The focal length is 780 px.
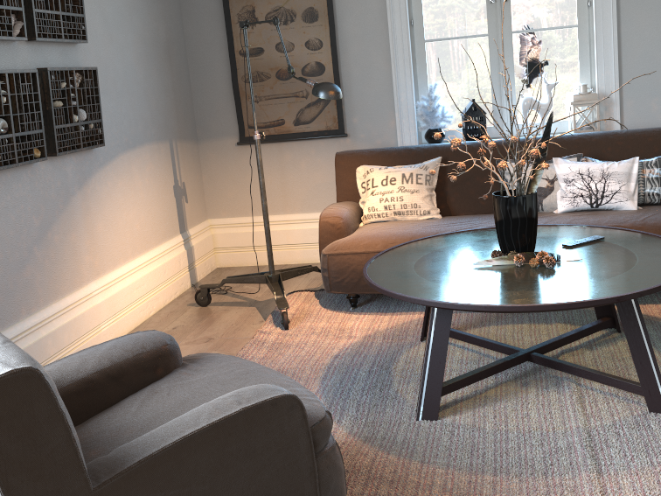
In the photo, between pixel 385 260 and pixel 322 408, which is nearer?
pixel 322 408

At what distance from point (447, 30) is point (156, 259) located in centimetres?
238

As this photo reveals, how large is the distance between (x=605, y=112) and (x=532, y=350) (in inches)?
91.1

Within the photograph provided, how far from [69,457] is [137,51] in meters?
3.53

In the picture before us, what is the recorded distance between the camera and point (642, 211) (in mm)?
4021

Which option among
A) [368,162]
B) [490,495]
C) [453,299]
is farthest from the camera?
[368,162]

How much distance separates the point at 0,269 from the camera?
334 centimetres

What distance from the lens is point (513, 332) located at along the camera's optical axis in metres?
3.69

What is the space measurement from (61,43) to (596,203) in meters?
2.89

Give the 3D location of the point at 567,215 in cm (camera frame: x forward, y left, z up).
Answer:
(410, -126, 17)

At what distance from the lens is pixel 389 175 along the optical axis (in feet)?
14.8

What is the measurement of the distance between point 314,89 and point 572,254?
1.47 m

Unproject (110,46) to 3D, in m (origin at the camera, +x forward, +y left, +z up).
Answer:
(4.34, 1.23, 1.13)

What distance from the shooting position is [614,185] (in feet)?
13.5

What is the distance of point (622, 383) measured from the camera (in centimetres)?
285

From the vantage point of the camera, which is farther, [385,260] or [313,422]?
[385,260]

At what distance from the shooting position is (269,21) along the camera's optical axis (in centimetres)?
401

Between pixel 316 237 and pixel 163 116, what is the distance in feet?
4.38

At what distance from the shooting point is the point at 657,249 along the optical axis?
3065 mm

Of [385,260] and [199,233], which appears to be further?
[199,233]

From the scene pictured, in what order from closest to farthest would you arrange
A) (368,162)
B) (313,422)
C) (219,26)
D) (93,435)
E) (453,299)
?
(313,422) < (93,435) < (453,299) < (368,162) < (219,26)

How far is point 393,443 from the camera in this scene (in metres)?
2.72

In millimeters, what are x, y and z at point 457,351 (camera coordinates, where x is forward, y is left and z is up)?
(3509, -574, -464)
